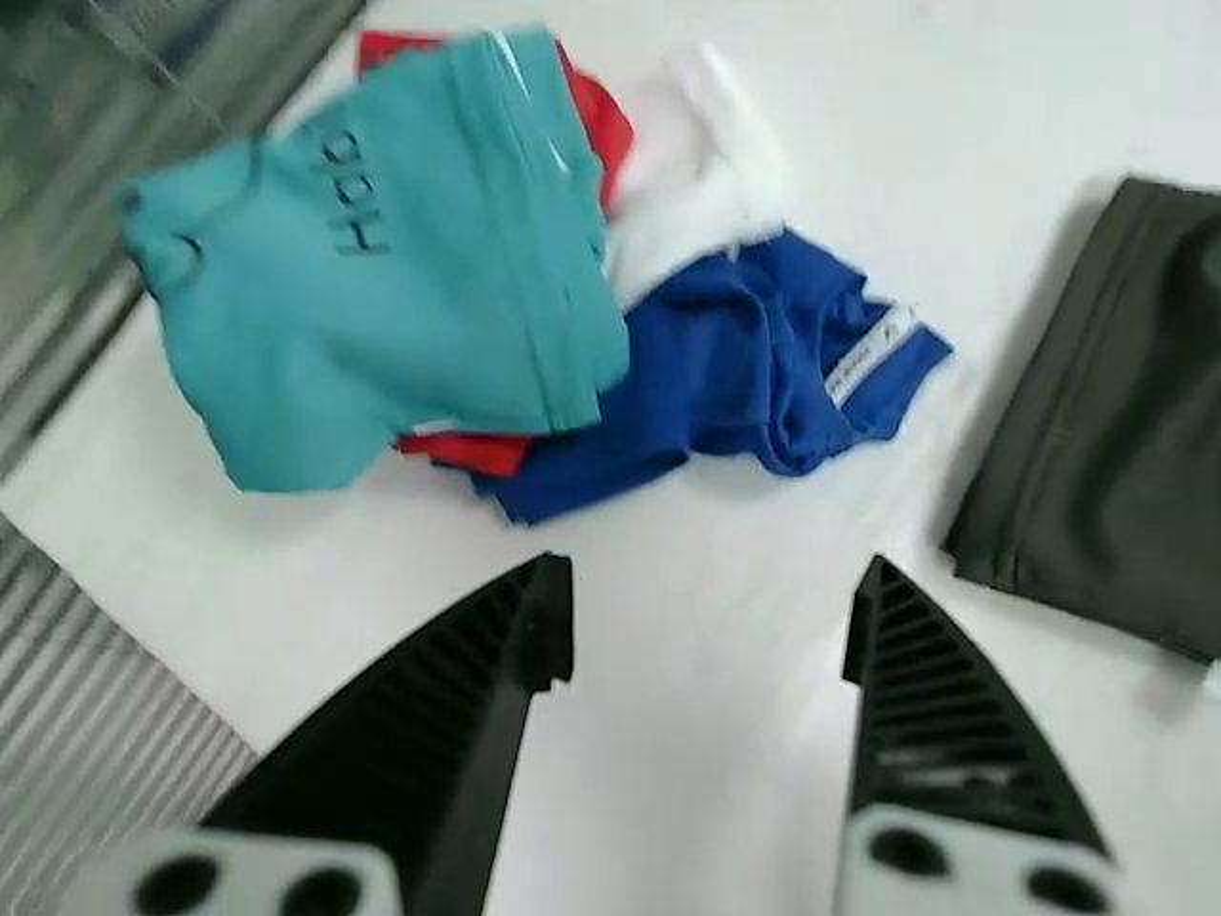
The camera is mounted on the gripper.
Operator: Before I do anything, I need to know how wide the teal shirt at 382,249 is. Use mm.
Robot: Close to 163 mm.
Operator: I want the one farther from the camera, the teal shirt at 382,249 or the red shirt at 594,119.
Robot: The red shirt is the more distant one.
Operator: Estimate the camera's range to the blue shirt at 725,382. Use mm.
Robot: The camera is 316 mm from the blue shirt at 725,382.
